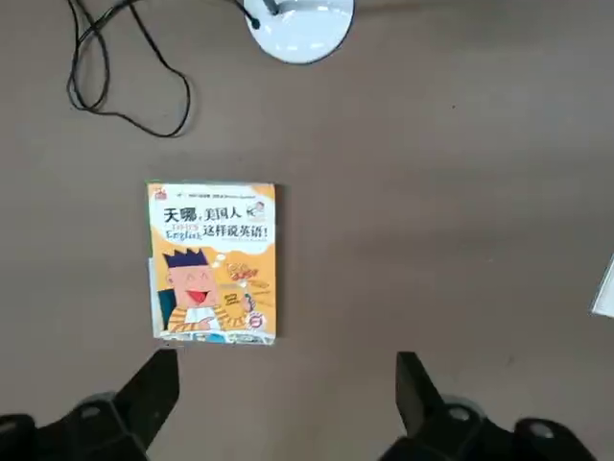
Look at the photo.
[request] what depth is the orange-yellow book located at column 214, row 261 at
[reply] Depth: 530 millimeters.
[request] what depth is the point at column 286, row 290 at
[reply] Depth: 565 millimeters.
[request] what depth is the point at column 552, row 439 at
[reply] Depth: 86 millimeters.
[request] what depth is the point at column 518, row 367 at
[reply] Depth: 587 millimeters.
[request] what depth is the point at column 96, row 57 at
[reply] Depth: 500 millimeters.
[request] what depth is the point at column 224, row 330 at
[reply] Depth: 554 millimeters.
